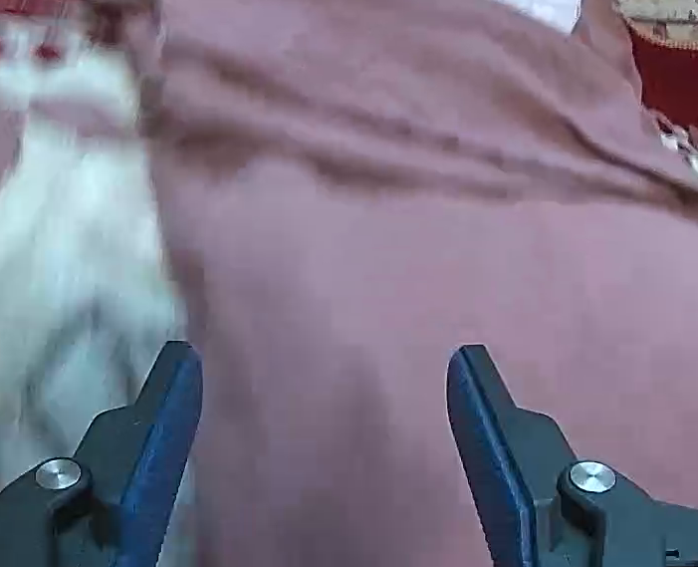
Distance of the point at (334, 399) from the lens in meters?

0.173

Give the 3D distance separating the point at (102, 194) and the point at (215, 393). Report lengths in meters.

0.087

Would you say the point at (102, 194) sits under 0.1 m away from the camera? Answer yes or no.

no

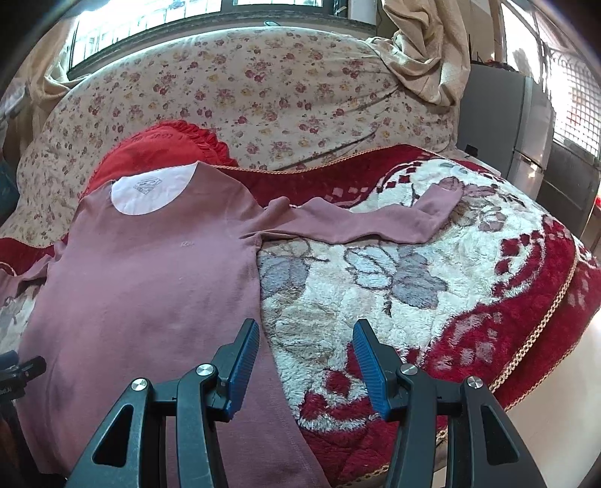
Distance of the point at (165, 383) from the lens in meters?

0.069

Give the 3D distance separating the point at (165, 383) and the point at (335, 82). Report lengths in meters.

0.695

Would you say the point at (375, 234) sits under 0.7 m away from the camera? Answer yes or no.

yes

